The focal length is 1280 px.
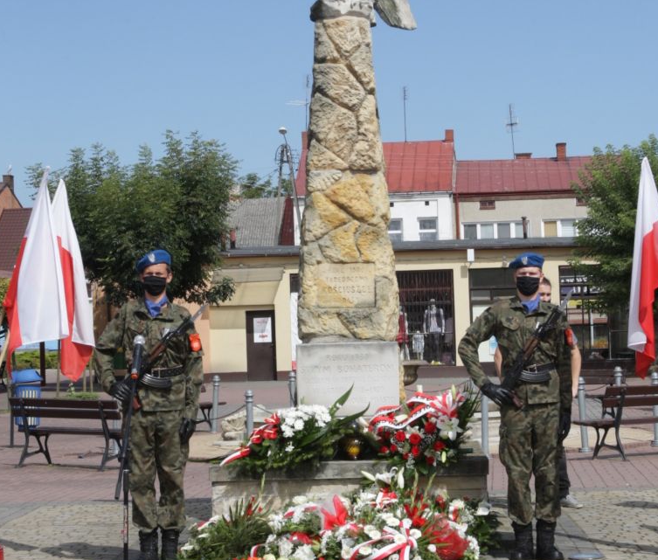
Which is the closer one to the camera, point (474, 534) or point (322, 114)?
point (474, 534)

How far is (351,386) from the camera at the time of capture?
399 inches

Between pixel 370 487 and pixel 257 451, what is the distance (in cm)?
84

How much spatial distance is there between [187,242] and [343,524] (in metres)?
29.6

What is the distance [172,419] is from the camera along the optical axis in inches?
332

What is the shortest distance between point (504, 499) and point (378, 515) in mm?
3247

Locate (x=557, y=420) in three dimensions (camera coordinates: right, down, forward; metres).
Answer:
(1.52, 0.94, 8.55)

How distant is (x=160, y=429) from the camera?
27.6 feet

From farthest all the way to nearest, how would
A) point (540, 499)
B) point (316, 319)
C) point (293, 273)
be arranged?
point (293, 273) → point (316, 319) → point (540, 499)

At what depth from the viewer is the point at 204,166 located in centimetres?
3841

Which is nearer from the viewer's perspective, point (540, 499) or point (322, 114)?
point (540, 499)

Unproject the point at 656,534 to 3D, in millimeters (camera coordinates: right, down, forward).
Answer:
(2428, 1884, 9517)

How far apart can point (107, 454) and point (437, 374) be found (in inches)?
990

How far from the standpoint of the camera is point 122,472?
735 cm

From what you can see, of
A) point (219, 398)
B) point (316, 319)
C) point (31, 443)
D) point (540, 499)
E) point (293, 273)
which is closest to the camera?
point (540, 499)

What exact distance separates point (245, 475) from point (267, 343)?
3235cm

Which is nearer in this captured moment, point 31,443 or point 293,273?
point 31,443

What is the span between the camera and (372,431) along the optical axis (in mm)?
9171

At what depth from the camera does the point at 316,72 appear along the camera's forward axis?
11.2m

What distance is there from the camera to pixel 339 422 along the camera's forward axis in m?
9.04

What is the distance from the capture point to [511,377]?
847 centimetres

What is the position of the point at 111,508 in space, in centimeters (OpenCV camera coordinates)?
(-204, 214, 1206)

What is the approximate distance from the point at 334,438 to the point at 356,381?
50.6 inches
